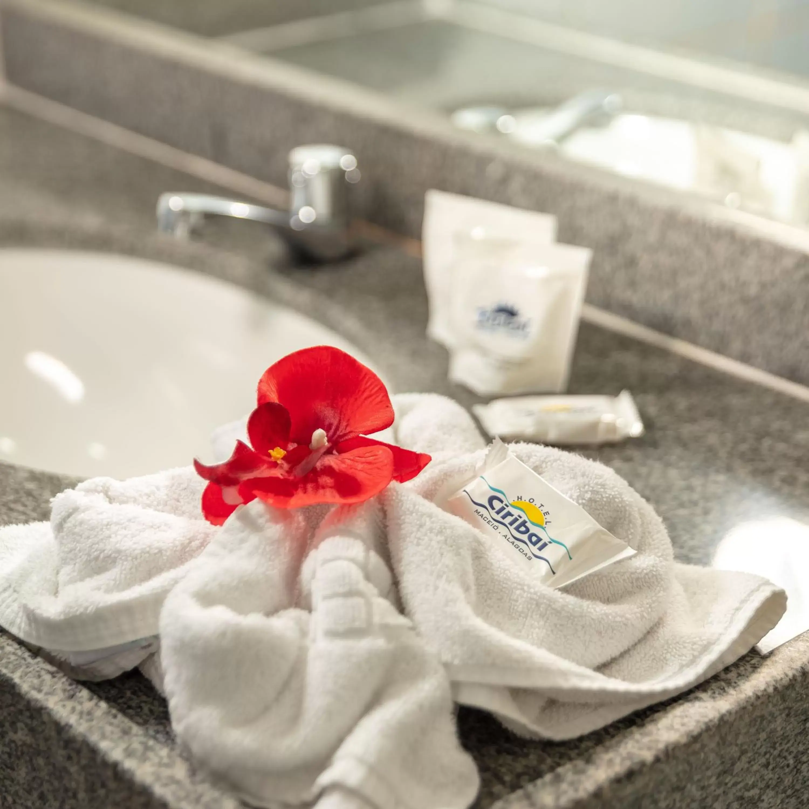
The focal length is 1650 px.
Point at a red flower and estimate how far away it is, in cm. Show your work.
Pixel: (311, 439)
Edges: (202, 496), (388, 399)
Span in pixels = √((388 - 202)² + (496 - 399)²) = 210 px
Physical span ≈ 9.9 cm
Depth = focal length · physical span / span in pixels = 1650 · 9.9 / 210 = 77.8 cm
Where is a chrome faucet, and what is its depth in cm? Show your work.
Pixel: (302, 213)
Edges: (157, 218), (349, 196)
Span in pixels = √((349 - 157)² + (218 - 196)²) = 193 px
Physical span ≈ 14.3 cm
Depth = focal length · physical span / span in pixels = 1650 · 14.3 / 193 = 122.3 cm
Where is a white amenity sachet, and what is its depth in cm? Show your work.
Pixel: (534, 522)
Edges: (472, 480), (605, 565)
Span in pixels = √((605 - 472)² + (565 - 480)²) = 158 px
Physical span ≈ 7.5 cm
Depth = focal length · physical span / span in pixels = 1650 · 7.5 / 158 = 78.3 cm
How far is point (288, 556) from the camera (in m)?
0.753
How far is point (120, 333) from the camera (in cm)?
127.4
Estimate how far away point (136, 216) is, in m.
1.320
